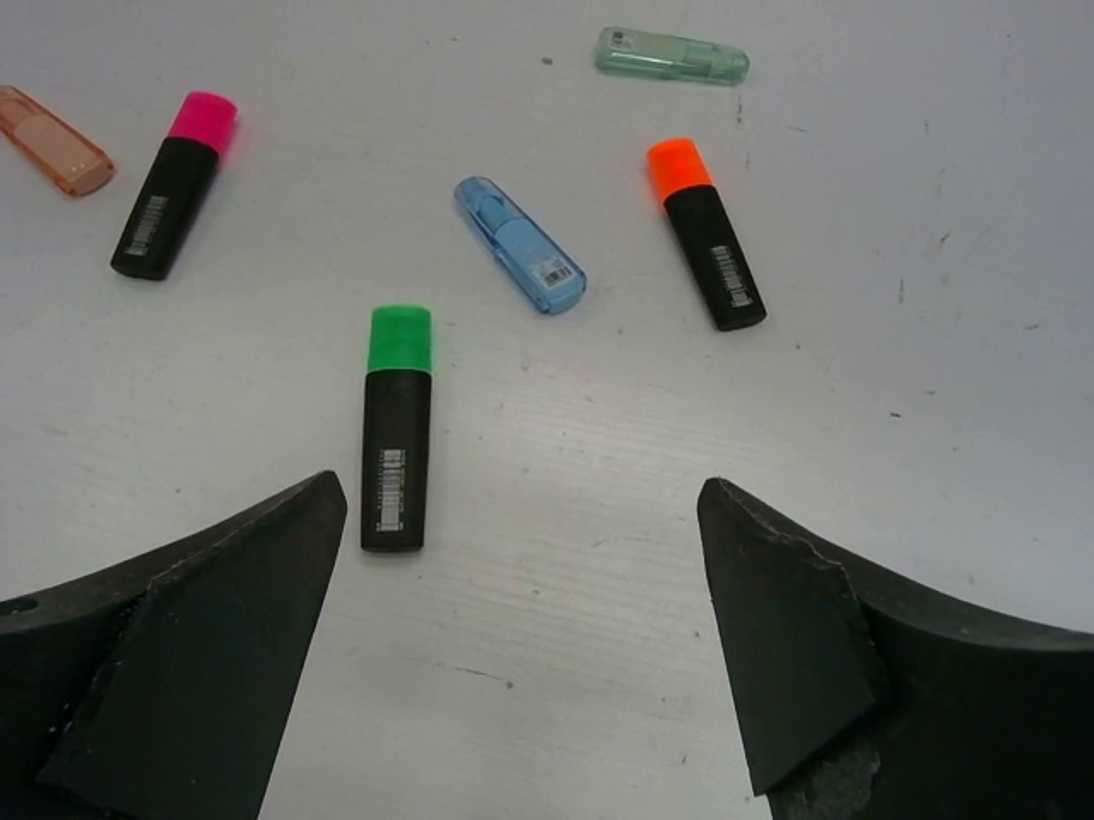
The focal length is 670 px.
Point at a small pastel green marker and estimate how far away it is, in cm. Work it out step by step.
Pixel: (670, 57)
Edge pixels: (595, 47), (747, 70)
Apparent size = sqrt((747 - 595)**2 + (70 - 47)**2) = 154 px
Actual size ~ 8.6 cm
Distance from the camera = focal length * actual size / apparent size = 670 * 8.6 / 154 = 37.4 cm
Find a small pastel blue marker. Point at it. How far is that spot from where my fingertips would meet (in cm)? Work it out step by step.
Where the fingertips would meet: pixel (519, 494), depth ~ 14.9 cm
Small pastel blue marker: pixel (522, 245), depth ~ 30.7 cm
Forward = object depth - fingertip depth = 30.7 - 14.9 = 15.8 cm
Right of the fingertips ~ -0.5 cm
Down from the fingertips ~ -9.7 cm
Straight-line distance = sqrt(forward**2 + right**2 + down**2) = sqrt(15.8**2 + (-0.5)**2 + (-9.7)**2) = 18.5 cm
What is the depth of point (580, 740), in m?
0.236
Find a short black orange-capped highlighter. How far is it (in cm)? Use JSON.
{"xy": [705, 231], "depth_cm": 31.4}
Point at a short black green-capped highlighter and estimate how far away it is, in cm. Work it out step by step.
Pixel: (397, 429)
Edge pixels: (362, 427), (429, 430)
Apparent size = sqrt((429 - 362)**2 + (430 - 427)**2) = 67 px
Actual size ~ 2.7 cm
Distance from the camera = focal length * actual size / apparent size = 670 * 2.7 / 67 = 27.0 cm
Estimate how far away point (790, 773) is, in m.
0.097
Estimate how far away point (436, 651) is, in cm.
24.6
